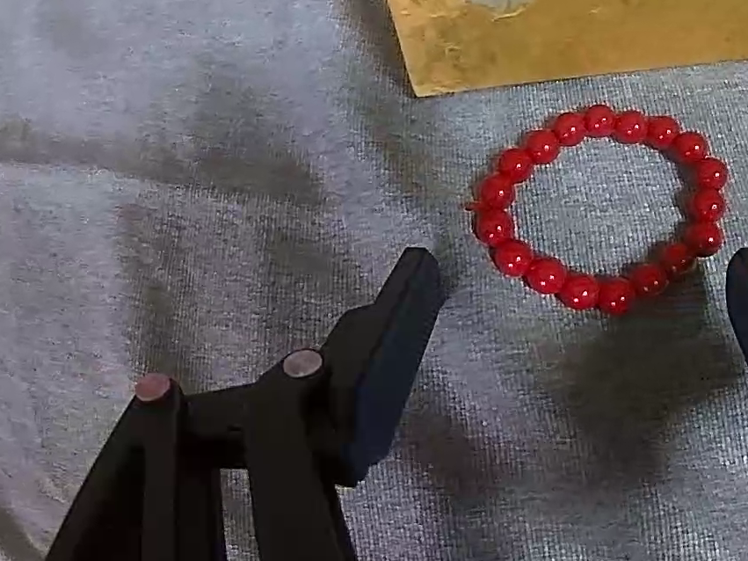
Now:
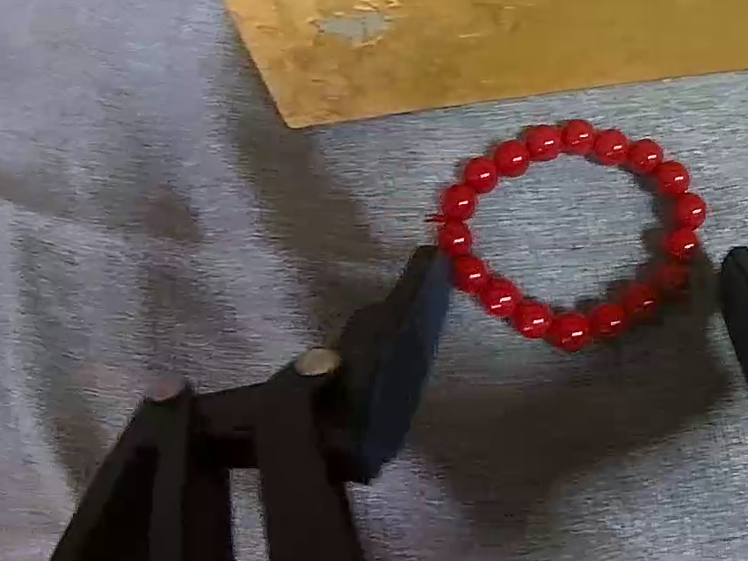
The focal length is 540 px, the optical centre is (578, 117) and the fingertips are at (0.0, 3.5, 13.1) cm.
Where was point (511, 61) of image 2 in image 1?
[629, 37]
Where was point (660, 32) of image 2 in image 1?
out of view
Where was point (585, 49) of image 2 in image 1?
[692, 29]
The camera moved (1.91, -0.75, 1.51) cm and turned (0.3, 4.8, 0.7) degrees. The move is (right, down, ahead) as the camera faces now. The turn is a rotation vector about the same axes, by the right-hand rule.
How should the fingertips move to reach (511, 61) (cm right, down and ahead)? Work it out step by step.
Match in image 1: (629, 37)
Lens distortion: small
With the camera's turn undone = (629, 37) rotated by (-0.3, -4.8, -0.7) degrees = (583, 40)
Parallax in x = 583 - 511 = 72 px
Pixels from centre = 583 - 578 = 5 px
Depth = (focal length * move right - pixels from centre * move ahead) / parallax = (540 * 1.91 - 5 * 1.51) / 72 = (1031.4 - 7.55) / 72 = 1023.85 / 72 = 14.2 cm
Right of the camera = (x - centre x) * depth / focal length = (511 - 578) * 14.2 / 540 = -1.8 cm
Down from the camera = (y - centre y) * depth / focal length = (61 - 117) * 14.2 / 540 = -1.5 cm
From the fingertips = (right, down, depth) - fingertips = (-1.8, -1.5, 14.2) - (0.0, 3.5, 13.1) = (-1.8, -5.0, 1.1) cm
Between the fingers? no
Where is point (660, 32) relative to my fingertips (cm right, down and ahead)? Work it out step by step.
Match in image 1: out of view, so can't triangulate
Depth ~ 14.1 cm
Right of the camera = (x - centre x) * depth / focal length = (660 - 578) * 14.1 / 540 = 2.1 cm
Down from the camera = (y - centre y) * depth / focal length = (32 - 117) * 14.1 / 540 = -2.2 cm
From the fingertips = (right, down, depth) - fingertips = (2.1, -2.2, 14.1) - (0.0, 3.5, 13.1) = (2.1, -5.7, 1.0) cm
Between the fingers? no
